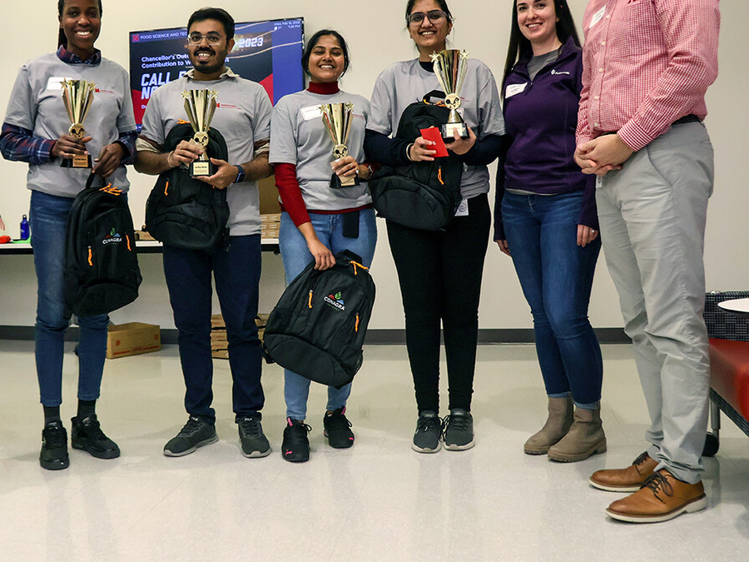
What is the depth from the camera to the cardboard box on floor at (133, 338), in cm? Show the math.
Edges: (107, 342), (160, 337)
Real span across the line of sight ≈ 36.2 cm
Span in the image = √((160 − 107)² + (342 − 337)²) = 53 px
Focal length ≈ 750 px
Distance = focal length × real span ÷ span in the image = 750 × 36.2 ÷ 53 = 512.3 cm
